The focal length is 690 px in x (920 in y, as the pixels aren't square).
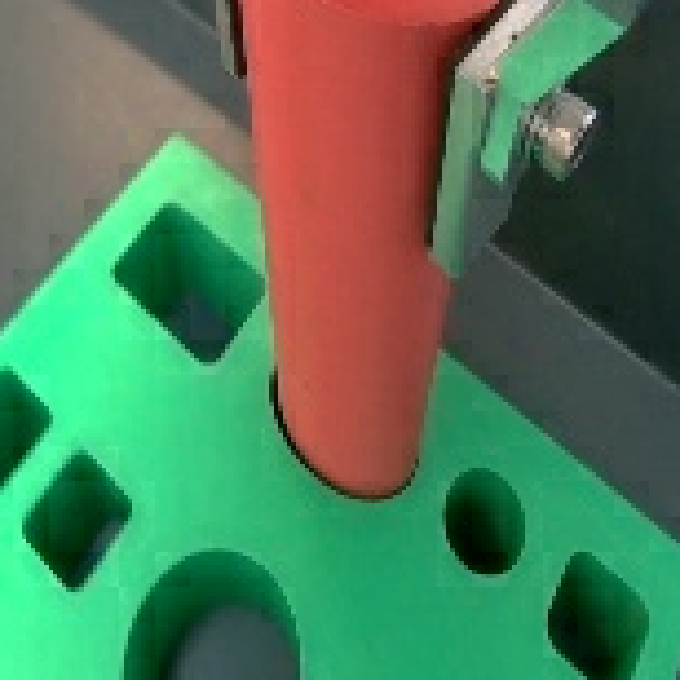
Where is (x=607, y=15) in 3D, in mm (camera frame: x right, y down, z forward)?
(38, -35, 96)

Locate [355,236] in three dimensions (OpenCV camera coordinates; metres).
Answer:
(0.003, -0.016, 0.142)

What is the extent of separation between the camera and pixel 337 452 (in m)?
0.203

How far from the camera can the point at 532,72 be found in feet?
0.347

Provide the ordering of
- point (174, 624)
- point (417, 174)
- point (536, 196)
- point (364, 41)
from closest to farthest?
point (364, 41)
point (417, 174)
point (174, 624)
point (536, 196)

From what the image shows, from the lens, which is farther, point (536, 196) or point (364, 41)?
point (536, 196)

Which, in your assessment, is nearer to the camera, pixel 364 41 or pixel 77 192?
pixel 364 41

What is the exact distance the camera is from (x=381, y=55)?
113 mm

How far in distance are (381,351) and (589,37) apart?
0.267ft

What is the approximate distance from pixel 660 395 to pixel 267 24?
0.812 feet

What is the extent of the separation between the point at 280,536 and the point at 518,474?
0.081 m

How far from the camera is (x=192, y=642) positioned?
10.02 inches

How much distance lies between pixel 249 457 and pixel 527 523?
0.092 m

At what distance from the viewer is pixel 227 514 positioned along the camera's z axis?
0.225 meters

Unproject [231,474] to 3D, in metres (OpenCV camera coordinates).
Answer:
(-0.036, 0.033, 0.230)

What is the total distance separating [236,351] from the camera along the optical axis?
24.7 centimetres

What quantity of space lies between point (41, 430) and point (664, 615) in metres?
0.219

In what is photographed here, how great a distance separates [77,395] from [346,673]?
0.114 m

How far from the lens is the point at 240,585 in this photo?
243 millimetres

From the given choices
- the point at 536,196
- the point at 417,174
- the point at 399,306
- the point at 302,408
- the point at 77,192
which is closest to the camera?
the point at 417,174

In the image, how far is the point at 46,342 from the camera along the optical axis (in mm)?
245

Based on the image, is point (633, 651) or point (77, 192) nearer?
point (633, 651)

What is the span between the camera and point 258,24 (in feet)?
0.403
